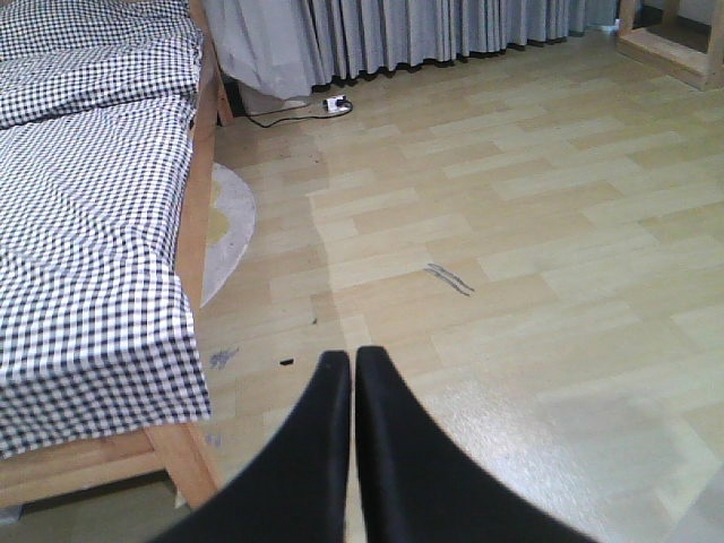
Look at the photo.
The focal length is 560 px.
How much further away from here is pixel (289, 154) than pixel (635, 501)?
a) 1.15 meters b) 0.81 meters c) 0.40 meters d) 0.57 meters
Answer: a
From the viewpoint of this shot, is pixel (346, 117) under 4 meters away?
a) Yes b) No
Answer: a
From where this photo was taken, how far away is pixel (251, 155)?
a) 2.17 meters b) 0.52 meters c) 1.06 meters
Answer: a
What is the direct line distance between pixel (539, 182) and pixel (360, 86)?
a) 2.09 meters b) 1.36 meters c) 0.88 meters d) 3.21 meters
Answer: b
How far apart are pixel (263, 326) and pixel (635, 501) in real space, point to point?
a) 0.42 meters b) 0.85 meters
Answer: b
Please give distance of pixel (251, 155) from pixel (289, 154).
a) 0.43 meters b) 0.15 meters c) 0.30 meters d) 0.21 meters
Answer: b
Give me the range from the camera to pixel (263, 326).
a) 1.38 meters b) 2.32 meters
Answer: a
